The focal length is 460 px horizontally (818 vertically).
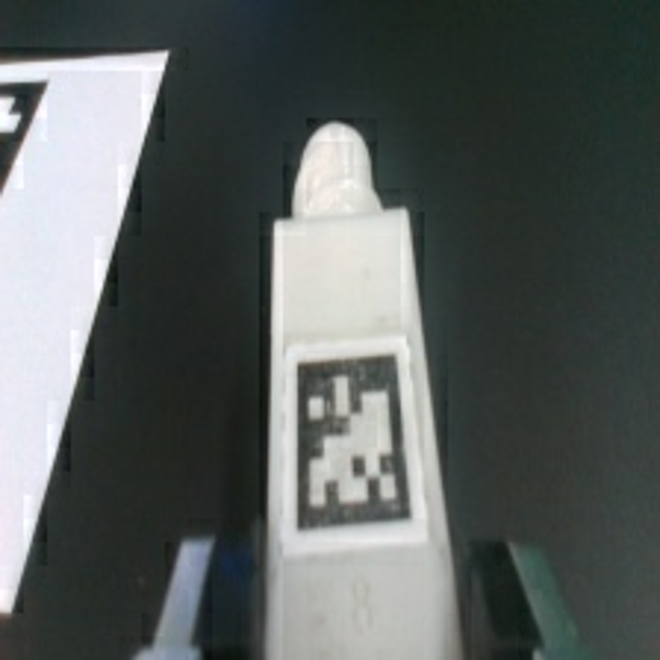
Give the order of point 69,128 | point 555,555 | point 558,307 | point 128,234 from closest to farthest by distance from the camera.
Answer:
1. point 555,555
2. point 558,307
3. point 128,234
4. point 69,128

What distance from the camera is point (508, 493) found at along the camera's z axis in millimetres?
111

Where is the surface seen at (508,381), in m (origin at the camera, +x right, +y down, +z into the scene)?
(0.045, 0.008, 0.122)

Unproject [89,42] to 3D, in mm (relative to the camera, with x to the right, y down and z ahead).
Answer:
(-105, -68, 200)

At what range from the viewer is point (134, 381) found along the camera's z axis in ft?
0.437

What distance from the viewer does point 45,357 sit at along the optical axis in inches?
5.46

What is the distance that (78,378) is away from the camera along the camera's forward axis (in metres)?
0.135

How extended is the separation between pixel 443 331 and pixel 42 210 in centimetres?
13.8

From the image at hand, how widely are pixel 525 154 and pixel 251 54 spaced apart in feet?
0.344

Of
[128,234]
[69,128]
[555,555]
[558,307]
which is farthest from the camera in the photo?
[69,128]

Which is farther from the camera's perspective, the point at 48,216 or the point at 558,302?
the point at 48,216

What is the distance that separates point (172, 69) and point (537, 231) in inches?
5.54

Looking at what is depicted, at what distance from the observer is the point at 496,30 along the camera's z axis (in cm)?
17.6

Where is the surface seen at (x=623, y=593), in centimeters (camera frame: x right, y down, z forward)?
(6.2, 3.3, 10.0)

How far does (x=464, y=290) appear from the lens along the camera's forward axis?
0.134 m

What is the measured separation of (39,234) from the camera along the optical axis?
158 millimetres

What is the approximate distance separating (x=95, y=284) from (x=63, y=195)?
3.2cm

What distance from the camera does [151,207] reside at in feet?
0.521

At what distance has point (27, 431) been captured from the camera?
13.0 centimetres

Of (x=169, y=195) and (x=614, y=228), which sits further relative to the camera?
(x=169, y=195)

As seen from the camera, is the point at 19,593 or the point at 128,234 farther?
the point at 128,234

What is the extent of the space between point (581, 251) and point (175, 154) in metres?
0.135

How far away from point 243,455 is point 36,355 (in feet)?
0.225
